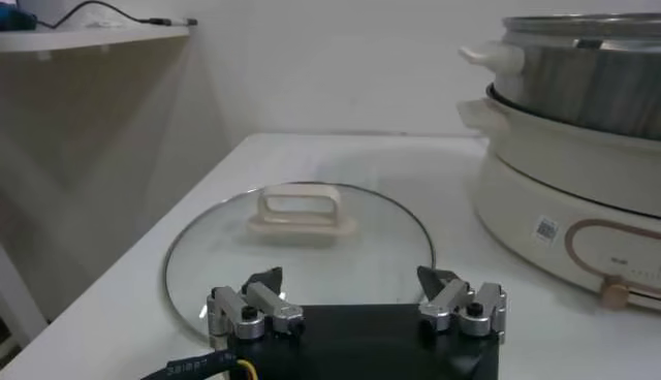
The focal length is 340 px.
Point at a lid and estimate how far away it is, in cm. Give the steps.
Position in the image: (345, 241)
Edge pixels: (163, 275), (425, 230)
Apparent size = √((425 - 163)² + (275 - 230)²) = 266 px
Real size ≈ 28.5 cm
Depth = focal length · real size / apparent size = 340 · 28.5 / 266 = 36.4 cm
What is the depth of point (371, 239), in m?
0.38
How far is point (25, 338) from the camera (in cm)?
90.5
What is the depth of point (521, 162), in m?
0.32
